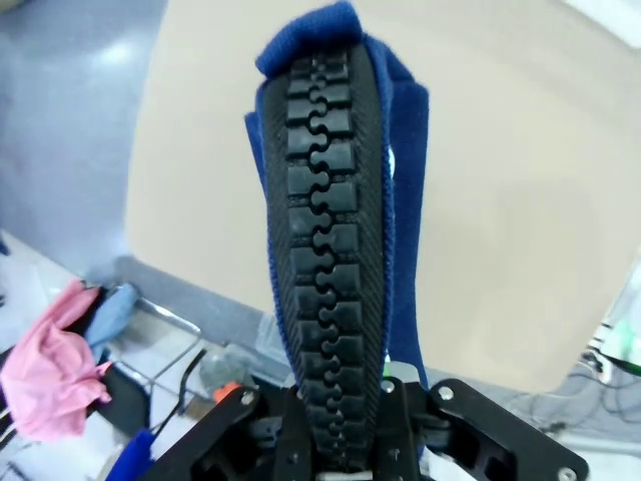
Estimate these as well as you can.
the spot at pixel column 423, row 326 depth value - 15.3 inches.
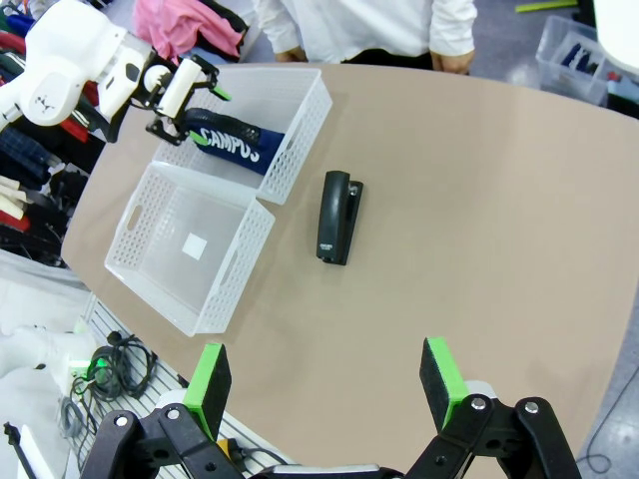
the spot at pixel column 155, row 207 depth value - 25.6 inches.
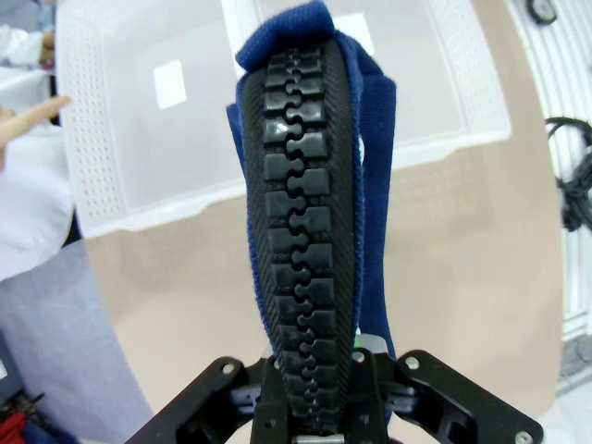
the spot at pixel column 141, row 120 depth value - 13.9 inches.
